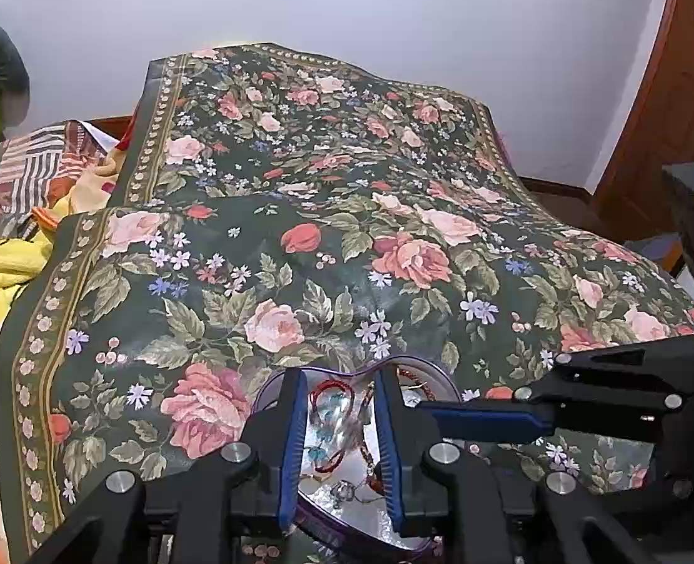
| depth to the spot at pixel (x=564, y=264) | 300 millimeters |
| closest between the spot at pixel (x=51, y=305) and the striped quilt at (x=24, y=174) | the spot at pixel (x=51, y=305) |
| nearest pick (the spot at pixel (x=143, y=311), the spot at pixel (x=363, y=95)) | the spot at pixel (x=143, y=311) |
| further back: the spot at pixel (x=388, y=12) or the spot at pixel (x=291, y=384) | the spot at pixel (x=388, y=12) |
